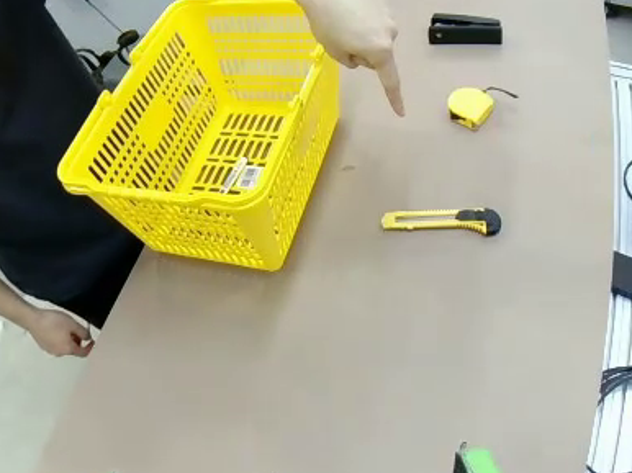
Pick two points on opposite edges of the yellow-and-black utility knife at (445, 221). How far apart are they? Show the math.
True span ≈ 14.7 cm
Edge pixels: (382, 221), (500, 221)
Span in the image = 500 - 382 = 118 px
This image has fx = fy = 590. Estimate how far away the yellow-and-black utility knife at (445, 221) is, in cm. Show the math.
Depth = focal length · true span / span in the image = 590 · 14.7 / 118 = 73.5 cm
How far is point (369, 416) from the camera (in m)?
0.61
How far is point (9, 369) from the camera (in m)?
1.86
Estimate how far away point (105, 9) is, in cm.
232.1
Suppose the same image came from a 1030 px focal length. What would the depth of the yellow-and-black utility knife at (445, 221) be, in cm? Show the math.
Depth = focal length · true span / span in the image = 1030 · 14.7 / 118 = 128.3 cm
